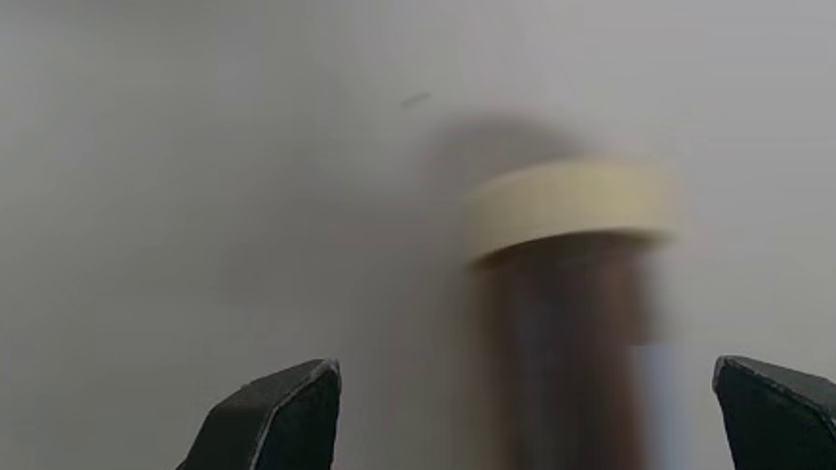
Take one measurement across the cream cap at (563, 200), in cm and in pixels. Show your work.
Physical size ≈ 1.2 cm
Edges: (559, 161), (568, 233)
Size in pixels = √((568 - 559)² + (233 - 161)²) = 73 px
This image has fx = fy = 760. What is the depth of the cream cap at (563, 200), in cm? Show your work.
Distance from the camera = focal length · physical size / size in pixels = 760 · 1.2 / 73 = 12.5 cm
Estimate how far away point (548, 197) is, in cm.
13.0
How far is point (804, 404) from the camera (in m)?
0.078
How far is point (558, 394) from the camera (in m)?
0.130
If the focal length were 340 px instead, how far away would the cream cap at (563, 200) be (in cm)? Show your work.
Distance from the camera = focal length · physical size / size in pixels = 340 · 1.2 / 73 = 5.6 cm
